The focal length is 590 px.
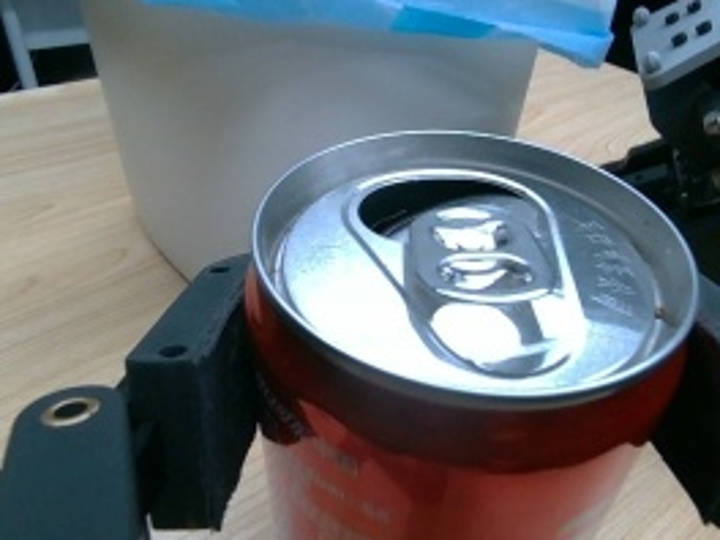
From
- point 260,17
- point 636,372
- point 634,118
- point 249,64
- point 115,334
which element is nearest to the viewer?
point 636,372

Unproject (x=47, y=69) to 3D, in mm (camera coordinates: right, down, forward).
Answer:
(-941, -606, 1806)

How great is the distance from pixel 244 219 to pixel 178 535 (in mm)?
110

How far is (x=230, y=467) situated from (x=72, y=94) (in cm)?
45.1

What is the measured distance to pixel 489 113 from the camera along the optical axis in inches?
9.10

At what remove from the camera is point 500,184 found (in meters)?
0.10

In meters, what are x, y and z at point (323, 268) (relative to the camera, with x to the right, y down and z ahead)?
(-0.005, 0.000, 0.080)

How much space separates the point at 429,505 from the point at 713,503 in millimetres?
36

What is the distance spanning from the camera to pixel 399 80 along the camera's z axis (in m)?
0.20

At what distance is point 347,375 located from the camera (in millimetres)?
64

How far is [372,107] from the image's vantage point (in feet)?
0.66

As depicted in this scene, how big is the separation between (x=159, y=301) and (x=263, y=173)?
0.339 ft

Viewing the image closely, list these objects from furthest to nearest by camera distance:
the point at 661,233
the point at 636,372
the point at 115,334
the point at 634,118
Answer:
the point at 634,118 > the point at 115,334 > the point at 661,233 > the point at 636,372

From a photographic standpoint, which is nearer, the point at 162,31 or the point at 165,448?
the point at 165,448

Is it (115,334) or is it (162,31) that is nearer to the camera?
(162,31)

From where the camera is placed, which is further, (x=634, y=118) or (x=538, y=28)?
(x=634, y=118)

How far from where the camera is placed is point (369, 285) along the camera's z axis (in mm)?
77

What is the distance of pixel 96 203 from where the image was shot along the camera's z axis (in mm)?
339

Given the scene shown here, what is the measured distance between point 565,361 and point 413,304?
1.9cm

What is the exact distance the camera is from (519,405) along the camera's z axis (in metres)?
0.06

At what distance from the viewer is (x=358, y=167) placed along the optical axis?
0.10 m

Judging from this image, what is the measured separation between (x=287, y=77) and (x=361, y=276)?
127mm

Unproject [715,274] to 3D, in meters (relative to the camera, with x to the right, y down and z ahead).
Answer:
(0.120, 0.001, 0.194)
